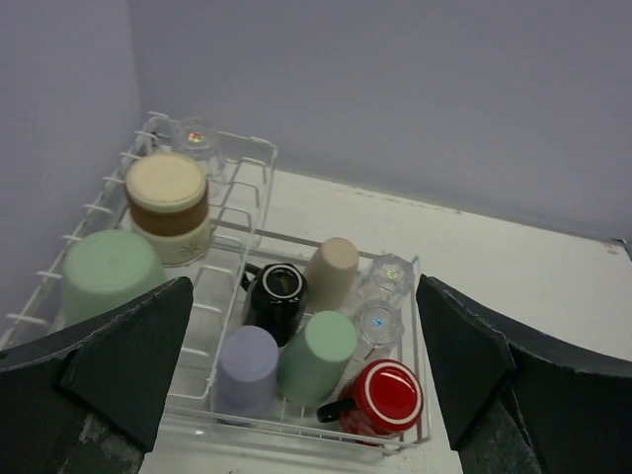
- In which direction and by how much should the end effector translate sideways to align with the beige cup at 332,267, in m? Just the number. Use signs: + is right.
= +0.023
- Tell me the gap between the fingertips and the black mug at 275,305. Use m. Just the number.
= 0.307
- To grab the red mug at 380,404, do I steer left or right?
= right
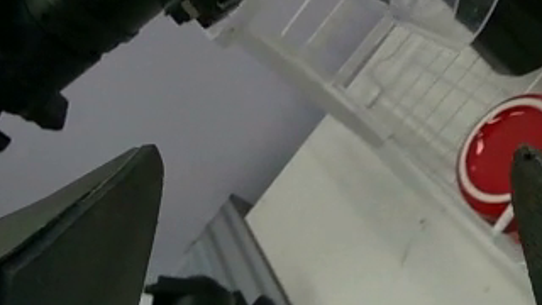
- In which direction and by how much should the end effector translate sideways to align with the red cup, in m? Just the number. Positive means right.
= +0.116
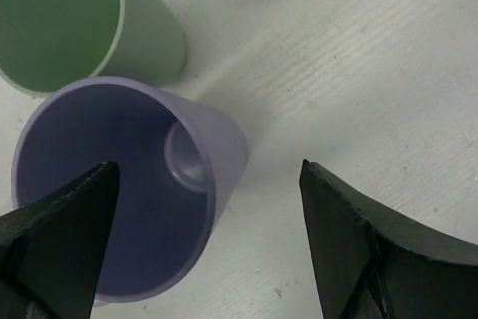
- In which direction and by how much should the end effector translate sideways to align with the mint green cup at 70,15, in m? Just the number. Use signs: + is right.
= -0.081
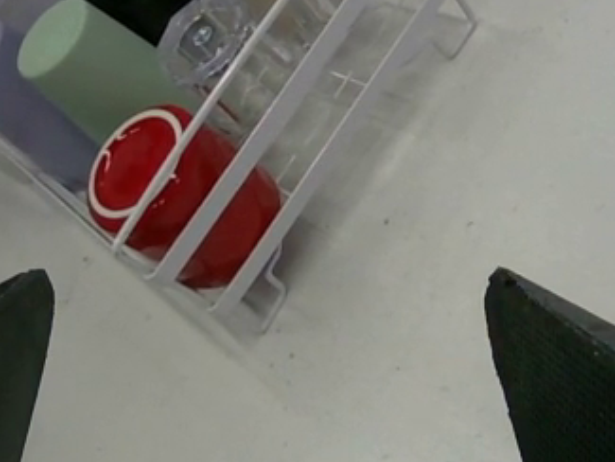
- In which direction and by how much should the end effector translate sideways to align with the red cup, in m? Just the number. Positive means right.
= -0.074
